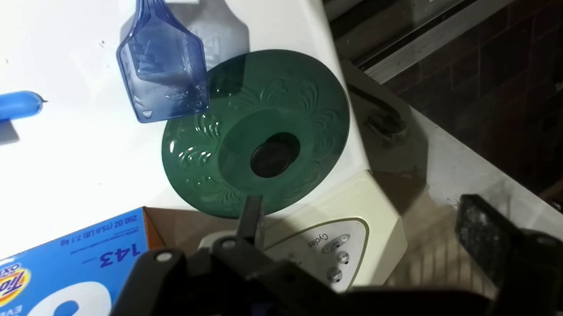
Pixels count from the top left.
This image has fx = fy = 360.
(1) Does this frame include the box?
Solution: Yes.
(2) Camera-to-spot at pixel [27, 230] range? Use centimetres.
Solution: 41.6 centimeters.
